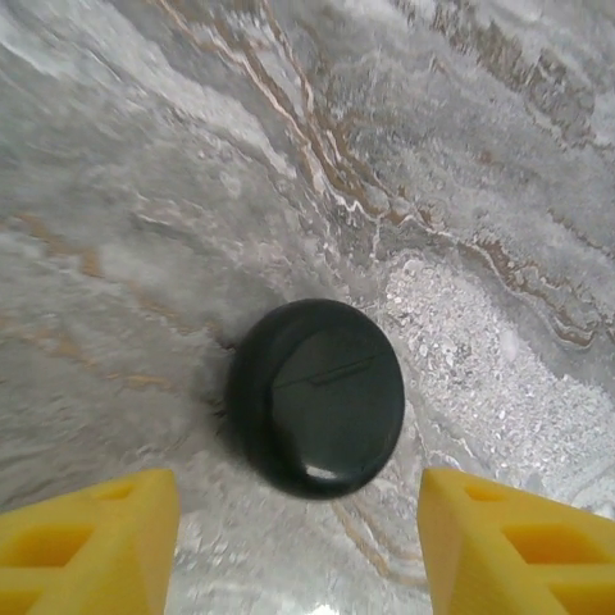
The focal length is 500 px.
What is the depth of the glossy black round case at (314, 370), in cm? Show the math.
Actual size ≈ 4.6 cm
Endpoints: (314, 299), (314, 497)
Size in pixels = 497 - 299 = 198 px
Depth = focal length · actual size / size in pixels = 500 · 4.6 / 198 = 11.6 cm
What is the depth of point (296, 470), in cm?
11.2
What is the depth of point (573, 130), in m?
0.242
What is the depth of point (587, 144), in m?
0.249
